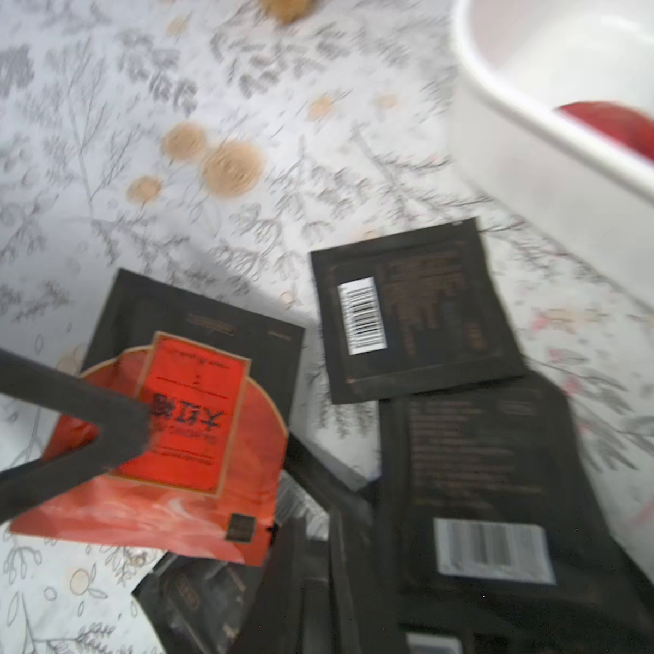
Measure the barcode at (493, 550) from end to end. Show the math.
Actual size ≈ 3.6 cm
Edge pixels: (436, 546), (547, 554)
Apparent size = sqrt((547 - 436)^2 + (554 - 546)^2) = 111 px
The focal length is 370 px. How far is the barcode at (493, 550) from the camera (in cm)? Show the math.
Depth = focal length * actual size / apparent size = 370 * 3.6 / 111 = 12.0 cm
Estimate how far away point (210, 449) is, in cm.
13.5
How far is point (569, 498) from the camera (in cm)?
13.0
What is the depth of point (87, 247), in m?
0.22
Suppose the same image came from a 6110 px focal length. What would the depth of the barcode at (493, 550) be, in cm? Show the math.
Depth = focal length * actual size / apparent size = 6110 * 3.6 / 111 = 198.2 cm
